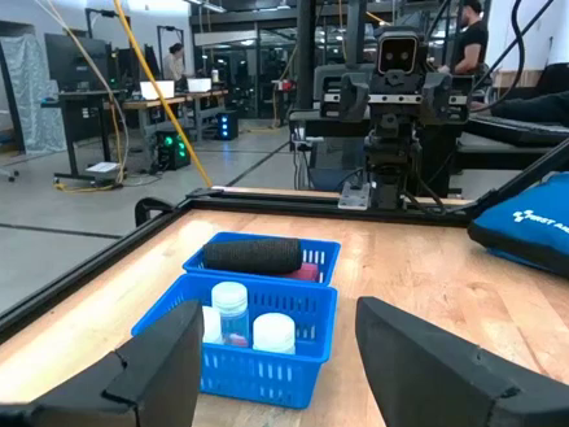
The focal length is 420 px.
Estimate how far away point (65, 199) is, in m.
3.936
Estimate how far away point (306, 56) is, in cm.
114.1
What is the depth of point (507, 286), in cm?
49.5
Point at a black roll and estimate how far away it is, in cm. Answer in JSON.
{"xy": [271, 255], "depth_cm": 44.2}
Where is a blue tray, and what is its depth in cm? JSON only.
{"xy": [245, 374], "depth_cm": 31.9}
